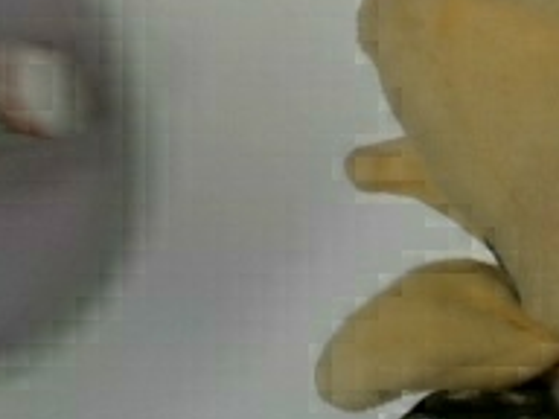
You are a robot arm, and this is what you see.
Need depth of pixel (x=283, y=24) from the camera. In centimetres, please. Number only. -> 38.4
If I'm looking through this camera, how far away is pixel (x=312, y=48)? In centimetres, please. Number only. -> 38.4
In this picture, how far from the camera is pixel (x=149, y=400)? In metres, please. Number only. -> 0.408
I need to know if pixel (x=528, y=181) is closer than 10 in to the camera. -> yes
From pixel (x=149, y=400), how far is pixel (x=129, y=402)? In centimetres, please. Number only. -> 0.9
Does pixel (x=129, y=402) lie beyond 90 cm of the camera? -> no
